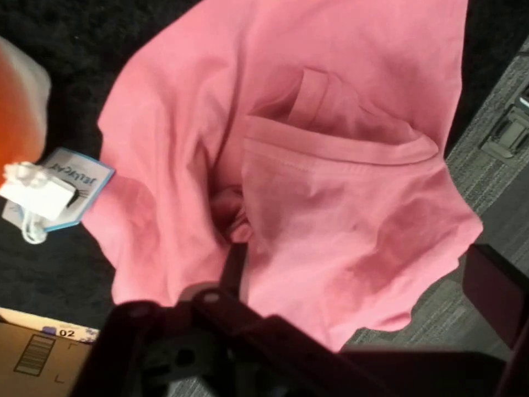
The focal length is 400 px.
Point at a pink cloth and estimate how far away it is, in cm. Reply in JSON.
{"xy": [289, 178], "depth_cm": 19.5}
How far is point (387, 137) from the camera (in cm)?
21.1
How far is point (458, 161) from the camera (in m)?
1.252
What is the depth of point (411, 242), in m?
0.227
